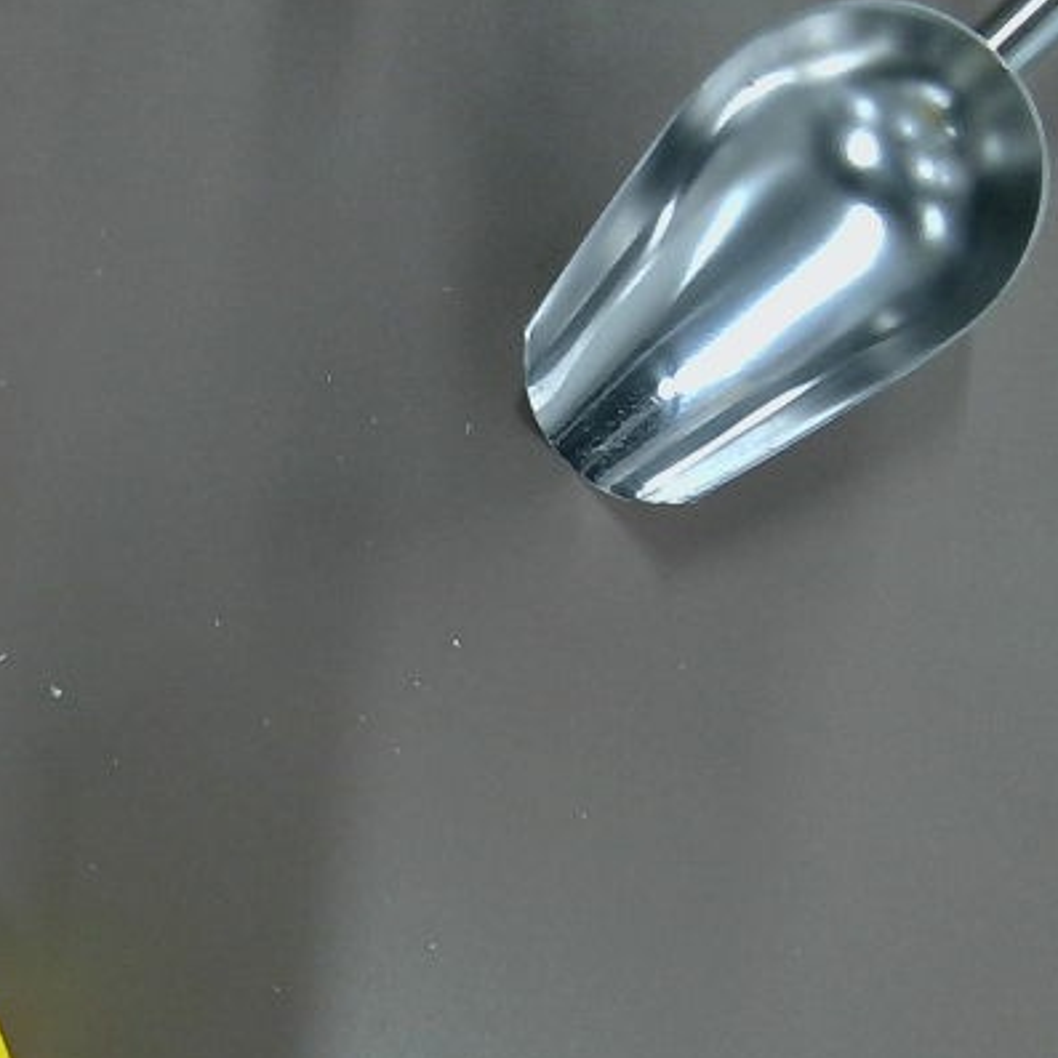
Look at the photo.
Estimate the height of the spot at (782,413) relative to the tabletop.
Its height is 2.3 cm.
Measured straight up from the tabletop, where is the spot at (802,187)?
Its height is 2.5 cm.
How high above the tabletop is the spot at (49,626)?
It's 0.0 cm up.
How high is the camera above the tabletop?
The camera is at 36.0 cm.
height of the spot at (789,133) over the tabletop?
It's 2.9 cm up.
